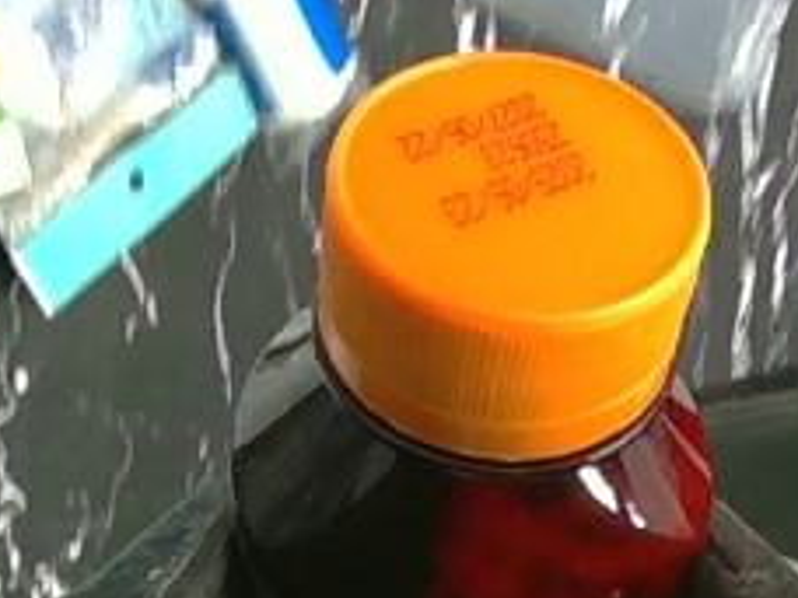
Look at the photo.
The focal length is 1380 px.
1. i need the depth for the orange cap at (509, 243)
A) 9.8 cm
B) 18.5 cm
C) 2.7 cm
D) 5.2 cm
A) 9.8 cm
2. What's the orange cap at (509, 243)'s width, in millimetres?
27 mm
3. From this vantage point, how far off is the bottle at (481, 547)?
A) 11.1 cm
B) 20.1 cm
A) 11.1 cm
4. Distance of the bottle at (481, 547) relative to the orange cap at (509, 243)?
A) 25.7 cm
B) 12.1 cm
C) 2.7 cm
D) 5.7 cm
C) 2.7 cm
